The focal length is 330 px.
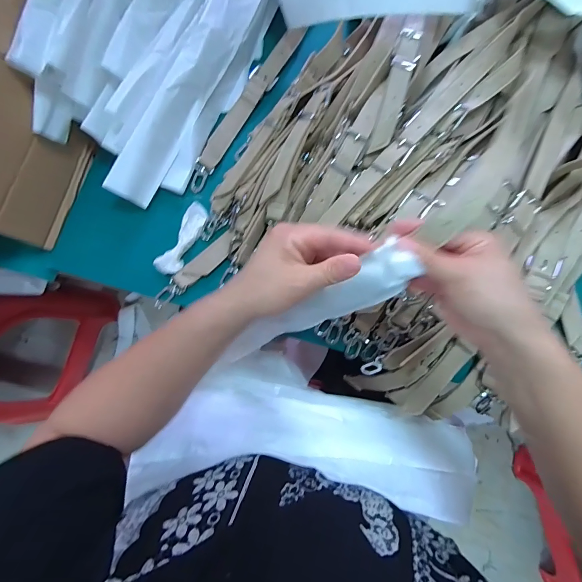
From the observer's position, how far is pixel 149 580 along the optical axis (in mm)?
209

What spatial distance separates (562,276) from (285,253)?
343 millimetres

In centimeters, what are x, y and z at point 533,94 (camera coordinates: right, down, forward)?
(33.2, -26.9, 41.6)

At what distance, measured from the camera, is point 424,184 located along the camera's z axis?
390 mm

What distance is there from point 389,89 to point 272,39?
9.43 inches

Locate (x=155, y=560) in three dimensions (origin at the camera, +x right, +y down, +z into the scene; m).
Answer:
(-0.078, 0.156, 0.216)

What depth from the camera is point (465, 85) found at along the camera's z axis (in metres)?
0.388

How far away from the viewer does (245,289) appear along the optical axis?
0.279 meters

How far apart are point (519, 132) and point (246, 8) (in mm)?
399

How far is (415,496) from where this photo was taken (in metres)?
0.406

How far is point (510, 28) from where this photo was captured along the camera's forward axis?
1.311ft

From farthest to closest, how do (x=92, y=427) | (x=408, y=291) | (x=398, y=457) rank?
(x=398, y=457), (x=408, y=291), (x=92, y=427)

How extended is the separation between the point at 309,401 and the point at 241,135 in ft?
1.229

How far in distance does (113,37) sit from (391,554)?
56.2cm

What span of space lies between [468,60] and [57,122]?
521mm

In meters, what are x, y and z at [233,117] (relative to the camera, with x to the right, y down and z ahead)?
(-0.079, -0.247, 0.462)

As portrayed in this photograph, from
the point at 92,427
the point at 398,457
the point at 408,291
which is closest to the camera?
the point at 92,427

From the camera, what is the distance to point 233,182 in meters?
0.416

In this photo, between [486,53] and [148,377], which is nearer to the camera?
[148,377]

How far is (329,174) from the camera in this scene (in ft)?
1.288

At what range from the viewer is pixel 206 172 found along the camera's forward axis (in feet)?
1.489

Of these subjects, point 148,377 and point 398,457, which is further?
point 398,457
